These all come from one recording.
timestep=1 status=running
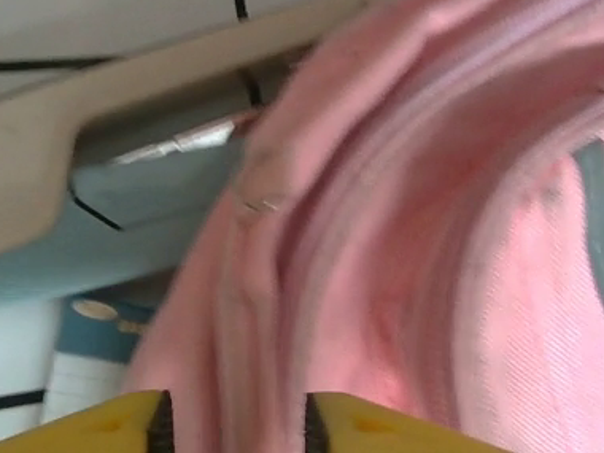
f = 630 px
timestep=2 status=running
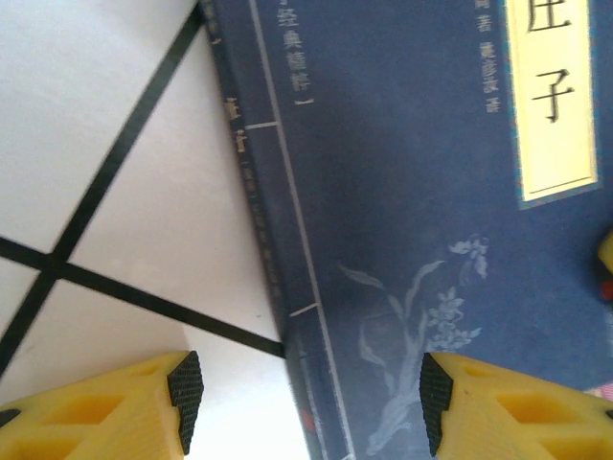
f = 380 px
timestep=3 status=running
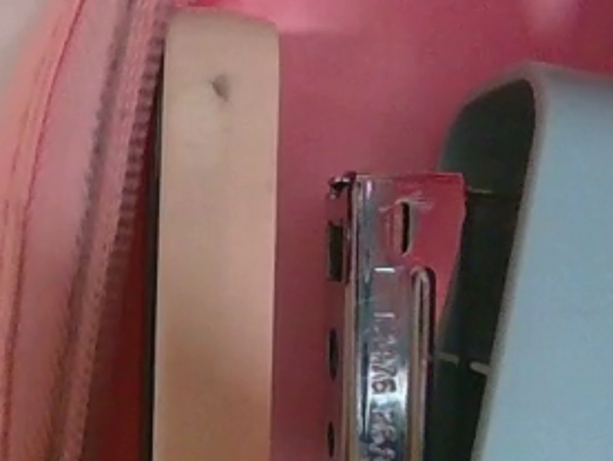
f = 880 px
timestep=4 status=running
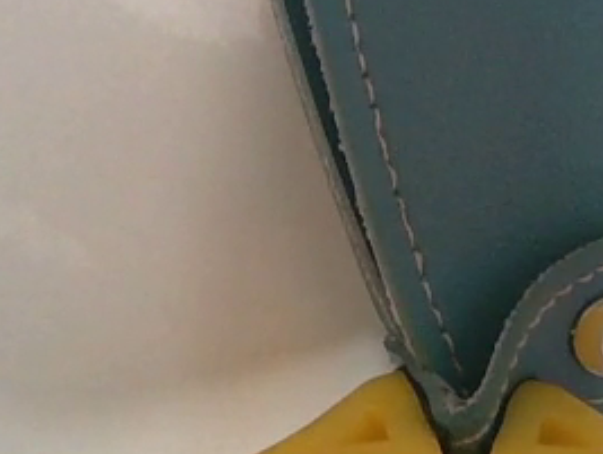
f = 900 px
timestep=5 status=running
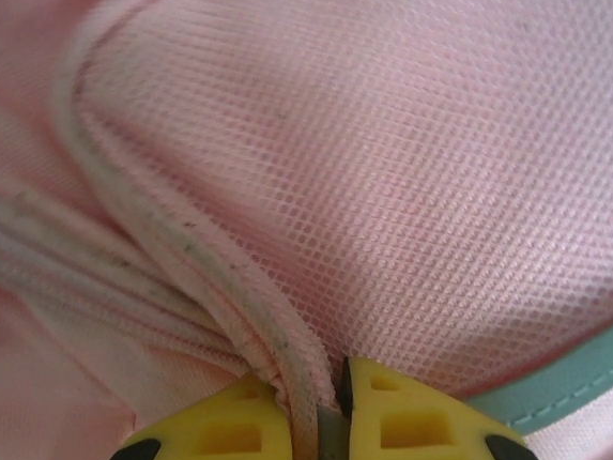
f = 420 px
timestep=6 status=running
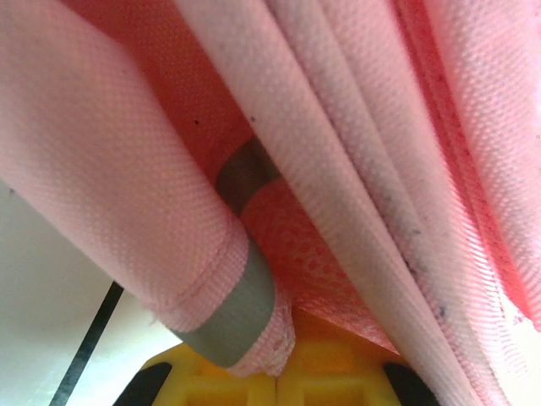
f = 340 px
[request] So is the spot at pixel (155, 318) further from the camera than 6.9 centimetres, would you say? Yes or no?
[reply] Yes.
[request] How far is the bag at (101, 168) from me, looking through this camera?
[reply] 4.9 centimetres.
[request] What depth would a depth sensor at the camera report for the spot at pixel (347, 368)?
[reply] 6.4 centimetres.
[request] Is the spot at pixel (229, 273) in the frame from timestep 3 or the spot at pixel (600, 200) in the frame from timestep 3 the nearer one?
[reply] The spot at pixel (229, 273) in the frame from timestep 3.
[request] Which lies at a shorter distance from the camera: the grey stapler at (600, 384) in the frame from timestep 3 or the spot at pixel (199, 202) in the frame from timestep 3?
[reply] The spot at pixel (199, 202) in the frame from timestep 3.
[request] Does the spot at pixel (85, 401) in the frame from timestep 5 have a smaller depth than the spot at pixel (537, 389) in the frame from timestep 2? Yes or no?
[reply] No.
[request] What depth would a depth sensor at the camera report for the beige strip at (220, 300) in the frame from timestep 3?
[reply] 8.1 centimetres.
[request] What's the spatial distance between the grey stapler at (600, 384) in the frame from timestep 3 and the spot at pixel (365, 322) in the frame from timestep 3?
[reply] 2.7 centimetres.
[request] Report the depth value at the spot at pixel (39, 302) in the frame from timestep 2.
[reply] 8.1 centimetres.
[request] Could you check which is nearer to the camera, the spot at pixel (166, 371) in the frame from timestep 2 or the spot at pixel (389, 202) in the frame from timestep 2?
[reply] The spot at pixel (166, 371) in the frame from timestep 2.
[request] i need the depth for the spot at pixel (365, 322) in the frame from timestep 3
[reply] 11.0 centimetres.
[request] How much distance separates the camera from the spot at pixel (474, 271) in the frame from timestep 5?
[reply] 9.5 centimetres.
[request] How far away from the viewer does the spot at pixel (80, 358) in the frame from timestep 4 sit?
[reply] 10.5 centimetres.
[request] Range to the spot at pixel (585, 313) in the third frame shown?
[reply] 10.5 centimetres.
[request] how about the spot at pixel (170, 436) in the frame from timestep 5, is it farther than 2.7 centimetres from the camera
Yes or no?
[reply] Yes.
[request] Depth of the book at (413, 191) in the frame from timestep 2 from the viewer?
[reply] 11.1 centimetres.
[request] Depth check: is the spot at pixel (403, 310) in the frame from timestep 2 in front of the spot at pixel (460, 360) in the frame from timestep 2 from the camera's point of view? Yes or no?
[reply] No.
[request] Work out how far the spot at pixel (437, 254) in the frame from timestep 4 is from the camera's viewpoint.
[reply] 9.1 centimetres.
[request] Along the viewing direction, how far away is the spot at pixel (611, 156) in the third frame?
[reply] 10.9 centimetres.
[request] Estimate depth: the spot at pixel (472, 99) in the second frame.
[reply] 11.4 centimetres.
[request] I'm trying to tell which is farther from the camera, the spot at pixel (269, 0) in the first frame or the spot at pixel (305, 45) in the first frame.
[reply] The spot at pixel (269, 0) in the first frame.
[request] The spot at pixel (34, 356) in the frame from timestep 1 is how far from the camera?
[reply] 17.6 centimetres.
